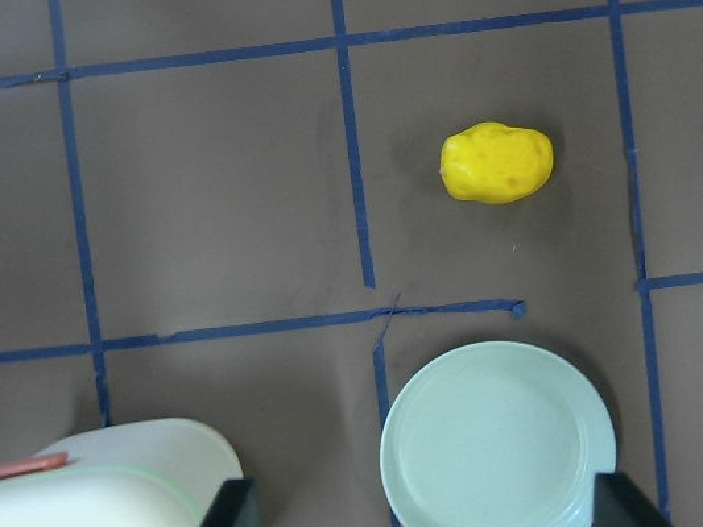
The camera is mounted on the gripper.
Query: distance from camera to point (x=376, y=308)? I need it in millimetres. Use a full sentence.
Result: Looking through the camera, point (x=376, y=308) is about 538 millimetres away.
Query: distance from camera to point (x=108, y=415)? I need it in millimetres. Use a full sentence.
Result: Looking through the camera, point (x=108, y=415) is about 551 millimetres away.
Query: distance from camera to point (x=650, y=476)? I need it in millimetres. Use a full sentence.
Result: Looking through the camera, point (x=650, y=476) is about 530 millimetres away.
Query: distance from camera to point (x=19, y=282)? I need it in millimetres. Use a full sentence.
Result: Looking through the camera, point (x=19, y=282) is about 548 millimetres away.
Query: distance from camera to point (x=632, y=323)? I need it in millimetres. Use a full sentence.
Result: Looking through the camera, point (x=632, y=323) is about 527 millimetres away.
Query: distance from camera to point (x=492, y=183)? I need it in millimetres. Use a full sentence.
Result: Looking through the camera, point (x=492, y=183) is about 488 millimetres away.
